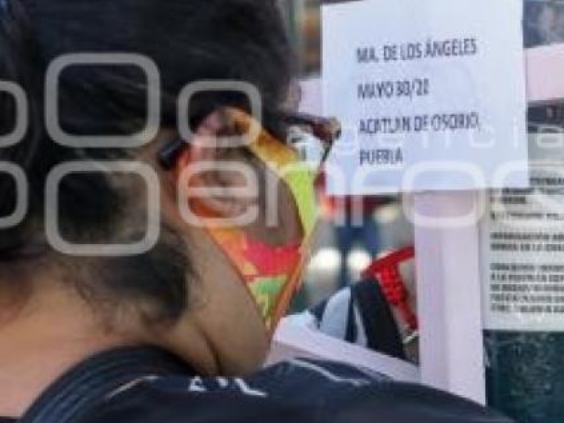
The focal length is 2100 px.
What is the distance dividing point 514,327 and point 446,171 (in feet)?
0.57

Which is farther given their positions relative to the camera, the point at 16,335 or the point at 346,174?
the point at 346,174

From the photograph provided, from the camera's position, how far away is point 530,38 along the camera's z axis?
205 cm

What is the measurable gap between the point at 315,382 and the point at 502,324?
0.45 meters

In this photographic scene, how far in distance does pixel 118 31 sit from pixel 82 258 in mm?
198

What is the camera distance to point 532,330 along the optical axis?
6.82 ft

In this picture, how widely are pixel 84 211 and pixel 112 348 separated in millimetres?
116

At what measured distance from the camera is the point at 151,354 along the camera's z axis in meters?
1.74

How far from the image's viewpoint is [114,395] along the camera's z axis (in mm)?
1680

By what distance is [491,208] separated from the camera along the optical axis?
208 cm

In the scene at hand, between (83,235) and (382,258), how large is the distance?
0.70m

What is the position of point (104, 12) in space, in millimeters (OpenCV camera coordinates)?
(-144, -162, 1710)

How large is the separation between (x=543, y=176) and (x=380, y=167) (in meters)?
0.17

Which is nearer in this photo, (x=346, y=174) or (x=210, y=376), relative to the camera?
(x=210, y=376)

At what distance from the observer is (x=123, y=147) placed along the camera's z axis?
1.73 meters

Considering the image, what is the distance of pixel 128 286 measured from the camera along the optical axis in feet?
5.78

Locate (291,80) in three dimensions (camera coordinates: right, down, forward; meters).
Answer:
(0.01, -0.11, 1.85)

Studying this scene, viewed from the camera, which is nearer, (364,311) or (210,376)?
(210,376)

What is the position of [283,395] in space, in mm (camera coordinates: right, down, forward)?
(1, 145, 1665)

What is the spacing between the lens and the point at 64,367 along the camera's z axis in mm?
1750

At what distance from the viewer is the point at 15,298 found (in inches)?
70.8
